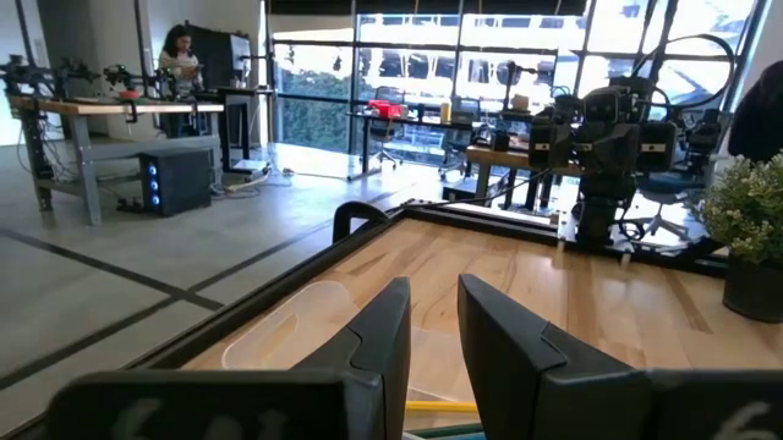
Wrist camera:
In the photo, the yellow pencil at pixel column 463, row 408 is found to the right of the gripper.
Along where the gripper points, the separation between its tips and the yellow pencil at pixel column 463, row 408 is 15.9 centimetres.
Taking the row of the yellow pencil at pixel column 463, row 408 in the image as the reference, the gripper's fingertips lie above it.
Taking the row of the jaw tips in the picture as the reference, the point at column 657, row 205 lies above it.
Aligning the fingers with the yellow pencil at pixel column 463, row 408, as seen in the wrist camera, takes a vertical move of 20.0 centimetres down.
